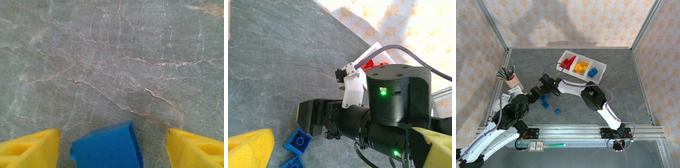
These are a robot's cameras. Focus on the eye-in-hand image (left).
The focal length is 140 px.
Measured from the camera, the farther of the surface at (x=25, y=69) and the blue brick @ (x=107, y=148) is the surface at (x=25, y=69).
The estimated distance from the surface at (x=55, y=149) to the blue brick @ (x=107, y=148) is 33 millimeters.
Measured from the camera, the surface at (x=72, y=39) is 134 millimeters away.
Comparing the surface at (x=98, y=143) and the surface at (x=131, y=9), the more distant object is the surface at (x=131, y=9).
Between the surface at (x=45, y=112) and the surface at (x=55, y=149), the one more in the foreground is the surface at (x=55, y=149).
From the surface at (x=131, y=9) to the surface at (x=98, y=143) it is 115 millimeters.
